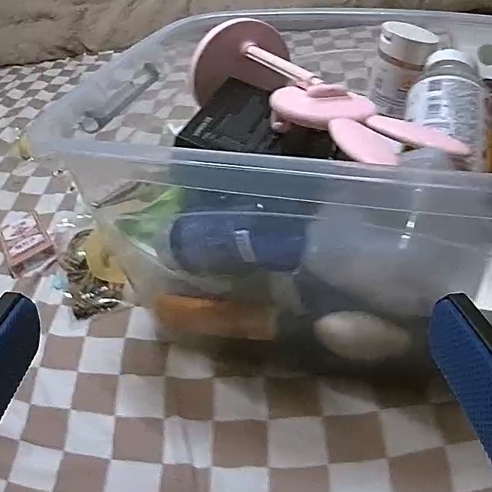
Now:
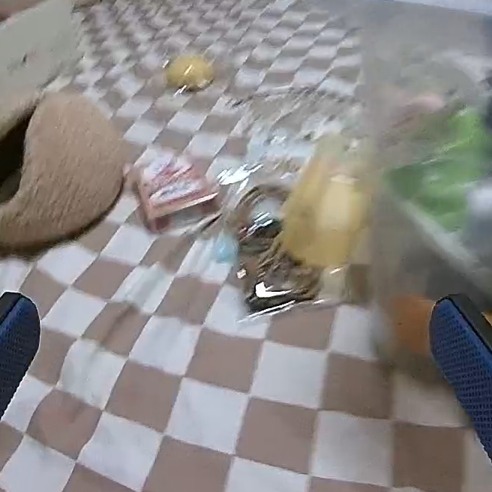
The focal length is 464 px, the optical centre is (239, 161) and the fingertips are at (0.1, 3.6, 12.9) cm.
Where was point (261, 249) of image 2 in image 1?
[81, 277]
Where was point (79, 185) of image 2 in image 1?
out of view
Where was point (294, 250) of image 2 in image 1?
[99, 275]
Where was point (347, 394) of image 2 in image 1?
[136, 362]
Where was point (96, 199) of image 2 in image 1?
out of view
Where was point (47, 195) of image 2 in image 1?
out of view
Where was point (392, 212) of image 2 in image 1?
[128, 244]
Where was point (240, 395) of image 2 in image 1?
[73, 374]
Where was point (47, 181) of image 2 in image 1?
out of view
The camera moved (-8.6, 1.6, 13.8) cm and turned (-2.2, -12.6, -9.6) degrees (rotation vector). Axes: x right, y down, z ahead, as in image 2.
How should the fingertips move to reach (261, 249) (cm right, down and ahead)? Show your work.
Same point in image 1: (81, 277)
Lens distortion: too large to triangulate
Estimated depth ~ 30.8 cm
Right of the camera = (x - centre x) * depth / focal length = (261 - 239) * 30.8 / 464 = 1.5 cm
Down from the camera = (y - centre y) * depth / focal length = (249 - 161) * 30.8 / 464 = 5.8 cm
From the fingertips = (right, down, depth) - fingertips = (1.5, 5.8, 30.8) - (0.1, 3.6, 12.9) = (1.4, 2.2, 17.9) cm
Would the fingertips close on that exact spot? no
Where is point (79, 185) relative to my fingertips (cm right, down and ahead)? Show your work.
Same point in image 1: out of view, so can't triangulate
Estimated depth ~ 34.9 cm
Right of the camera ~ -12.6 cm
Down from the camera ~ 1.9 cm
From the fingertips = (right, down, depth) - fingertips = (-12.6, 1.9, 34.9) - (0.1, 3.6, 12.9) = (-12.7, -1.7, 22.0) cm
Would the fingertips close on that exact spot? no
